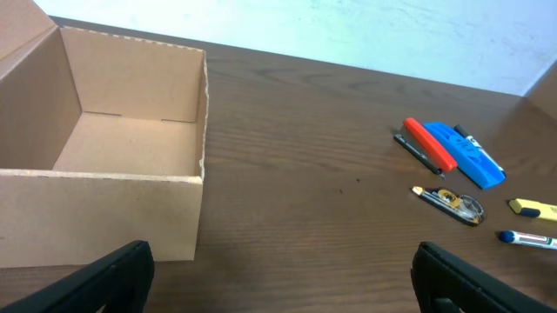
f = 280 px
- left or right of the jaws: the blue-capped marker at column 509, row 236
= right
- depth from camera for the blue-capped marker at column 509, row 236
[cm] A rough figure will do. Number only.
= 35
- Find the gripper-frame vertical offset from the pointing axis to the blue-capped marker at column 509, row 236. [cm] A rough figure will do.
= down 17
